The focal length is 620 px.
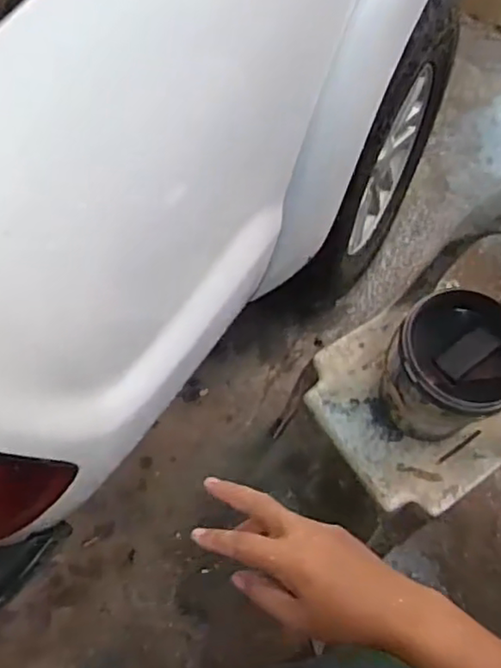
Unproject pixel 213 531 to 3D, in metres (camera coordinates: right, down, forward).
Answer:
(-0.027, 0.150, 0.468)

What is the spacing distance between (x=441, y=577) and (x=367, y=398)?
510mm

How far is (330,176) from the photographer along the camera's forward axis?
975 millimetres

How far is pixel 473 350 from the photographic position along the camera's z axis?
108.4cm

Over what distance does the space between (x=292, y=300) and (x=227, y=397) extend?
0.311 m

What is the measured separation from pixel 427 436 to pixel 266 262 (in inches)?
19.25

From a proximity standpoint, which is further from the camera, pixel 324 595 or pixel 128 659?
pixel 128 659

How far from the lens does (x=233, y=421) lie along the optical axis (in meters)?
1.657

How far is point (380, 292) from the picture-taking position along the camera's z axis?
6.040 feet

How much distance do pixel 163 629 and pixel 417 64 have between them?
137.0 cm

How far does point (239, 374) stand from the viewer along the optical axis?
5.547 feet

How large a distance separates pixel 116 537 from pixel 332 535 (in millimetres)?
1245

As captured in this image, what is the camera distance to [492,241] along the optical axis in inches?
75.75

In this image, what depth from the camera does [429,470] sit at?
1153mm

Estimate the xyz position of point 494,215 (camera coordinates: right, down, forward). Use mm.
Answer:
(450, -215, 1121)

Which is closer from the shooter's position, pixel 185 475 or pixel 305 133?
pixel 305 133

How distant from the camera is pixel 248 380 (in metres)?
1.690

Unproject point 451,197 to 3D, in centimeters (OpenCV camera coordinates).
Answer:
(66.5, -44.3, 202.0)

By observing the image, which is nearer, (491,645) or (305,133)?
(491,645)

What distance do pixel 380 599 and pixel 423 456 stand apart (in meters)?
0.799

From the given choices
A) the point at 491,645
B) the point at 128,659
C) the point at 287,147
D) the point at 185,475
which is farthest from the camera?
the point at 185,475

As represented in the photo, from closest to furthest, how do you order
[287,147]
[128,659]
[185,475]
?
[287,147]
[128,659]
[185,475]

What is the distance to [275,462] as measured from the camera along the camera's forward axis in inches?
63.80
